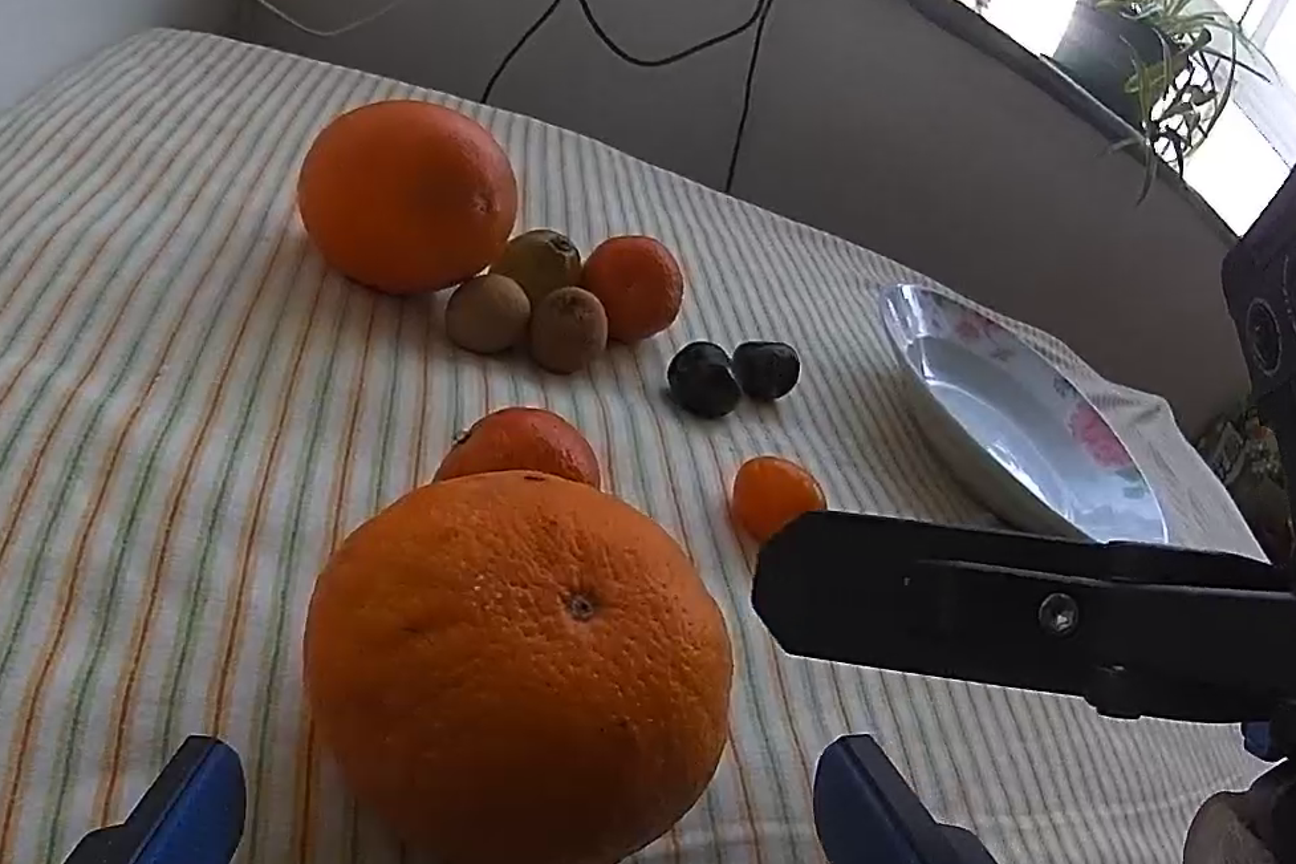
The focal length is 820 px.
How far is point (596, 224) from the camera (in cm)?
33.7
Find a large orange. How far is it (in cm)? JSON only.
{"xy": [514, 649], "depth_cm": 11.3}
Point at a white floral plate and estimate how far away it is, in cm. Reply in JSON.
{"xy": [1014, 428], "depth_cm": 35.6}
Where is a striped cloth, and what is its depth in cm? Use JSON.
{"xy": [4, 511], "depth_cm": 15.0}
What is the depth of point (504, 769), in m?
0.11
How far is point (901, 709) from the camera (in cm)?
20.2
